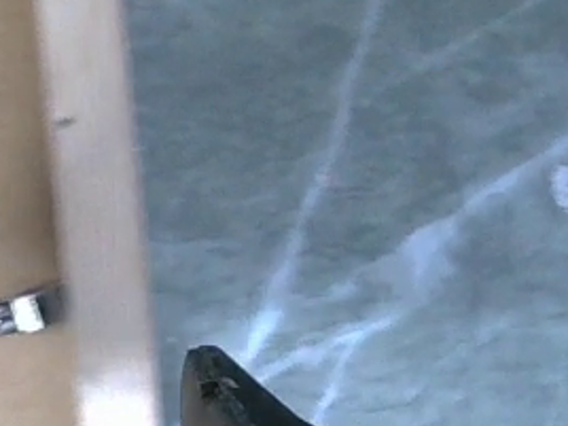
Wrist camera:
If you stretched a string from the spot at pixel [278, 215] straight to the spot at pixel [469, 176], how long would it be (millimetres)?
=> 40 mm
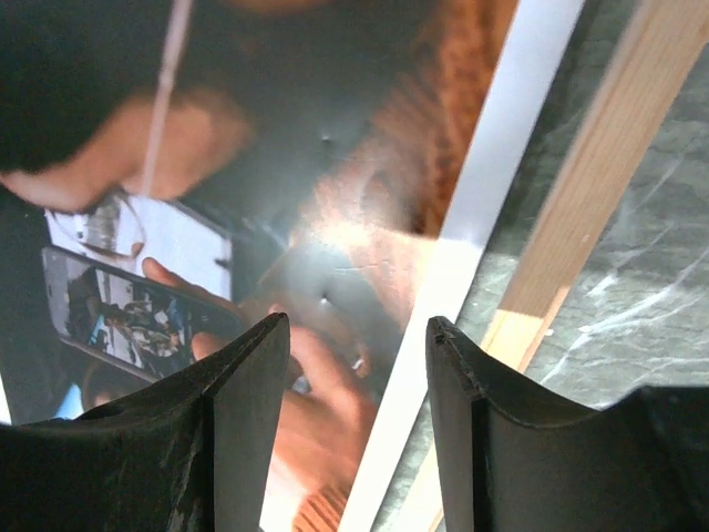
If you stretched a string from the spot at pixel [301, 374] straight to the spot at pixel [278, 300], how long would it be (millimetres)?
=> 39 mm
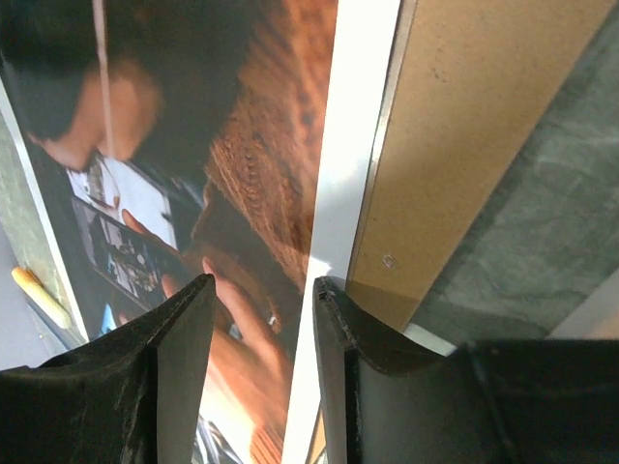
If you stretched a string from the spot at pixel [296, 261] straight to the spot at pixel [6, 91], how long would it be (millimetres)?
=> 257 mm
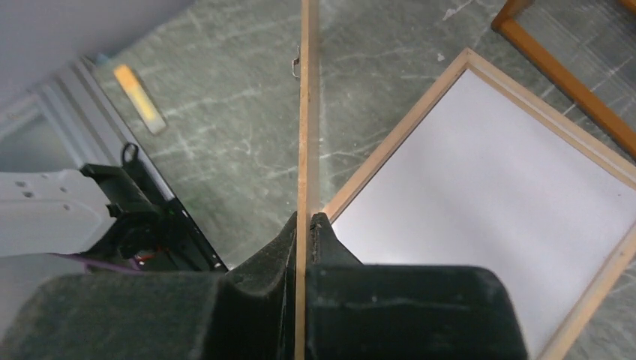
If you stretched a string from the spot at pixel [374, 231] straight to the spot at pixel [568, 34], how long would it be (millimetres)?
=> 426 mm
